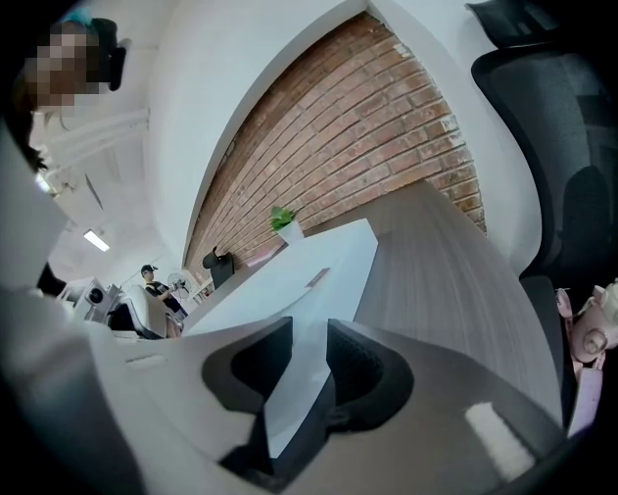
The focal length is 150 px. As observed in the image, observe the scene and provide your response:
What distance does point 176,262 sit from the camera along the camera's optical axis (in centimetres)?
327.5

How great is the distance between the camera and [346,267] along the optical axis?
0.163 metres

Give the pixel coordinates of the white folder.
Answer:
[299,276]

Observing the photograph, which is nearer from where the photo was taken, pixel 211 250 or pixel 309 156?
pixel 309 156

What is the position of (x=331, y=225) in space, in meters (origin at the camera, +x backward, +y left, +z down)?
(-0.597, -0.093, -0.089)

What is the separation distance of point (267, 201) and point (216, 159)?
0.425 m

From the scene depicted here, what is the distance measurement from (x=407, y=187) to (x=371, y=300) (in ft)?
1.549

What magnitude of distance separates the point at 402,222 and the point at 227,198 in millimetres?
1144

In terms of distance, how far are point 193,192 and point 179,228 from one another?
44.10 inches

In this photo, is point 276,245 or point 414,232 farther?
point 276,245

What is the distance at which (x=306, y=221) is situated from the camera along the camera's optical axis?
0.790m

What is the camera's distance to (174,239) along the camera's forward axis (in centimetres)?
218.1

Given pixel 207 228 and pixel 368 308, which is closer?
pixel 368 308

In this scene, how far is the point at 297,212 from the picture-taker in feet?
2.571

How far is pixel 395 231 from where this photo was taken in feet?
0.881

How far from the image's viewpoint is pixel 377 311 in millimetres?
150

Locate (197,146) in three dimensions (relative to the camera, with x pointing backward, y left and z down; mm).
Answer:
(-682, 703, -632)

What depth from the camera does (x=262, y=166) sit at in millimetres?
720
